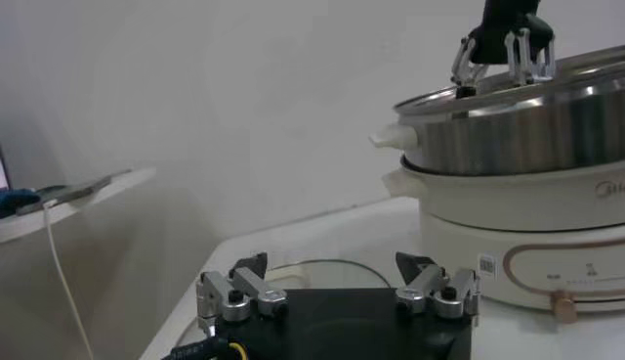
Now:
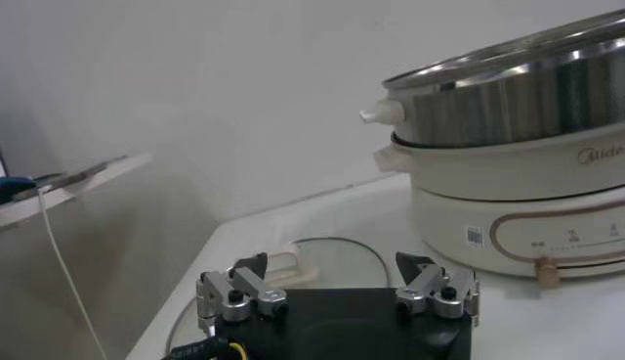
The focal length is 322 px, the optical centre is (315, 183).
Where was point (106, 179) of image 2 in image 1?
[111, 194]
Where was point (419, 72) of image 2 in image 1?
[429, 97]
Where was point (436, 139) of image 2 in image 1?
[448, 166]
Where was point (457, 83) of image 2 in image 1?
[470, 112]
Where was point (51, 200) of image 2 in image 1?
[56, 214]
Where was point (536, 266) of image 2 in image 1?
[552, 299]
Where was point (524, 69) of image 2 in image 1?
[539, 102]
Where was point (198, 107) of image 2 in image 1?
[206, 123]
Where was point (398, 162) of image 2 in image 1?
[408, 187]
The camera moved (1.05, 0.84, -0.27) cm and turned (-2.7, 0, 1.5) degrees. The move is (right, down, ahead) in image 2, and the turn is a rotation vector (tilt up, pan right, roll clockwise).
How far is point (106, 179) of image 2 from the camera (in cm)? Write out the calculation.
In image 1: (111, 194)
Lens distortion: small
Corrected for the turn = (111, 194) rotated by (2.7, 0, -1.5) degrees = (111, 184)
Parallax in x = 111 − 106 = 5 px, too small to triangulate
Depth by eye ≈ 50.1 cm
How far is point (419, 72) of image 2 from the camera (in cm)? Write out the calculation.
In image 1: (429, 97)
Lens distortion: small
Corrected for the turn = (429, 97) rotated by (2.7, 0, -1.5) degrees = (428, 78)
Parallax in x = 428 − 419 = 9 px, too small to triangulate
Depth by eye ≈ 47.9 cm
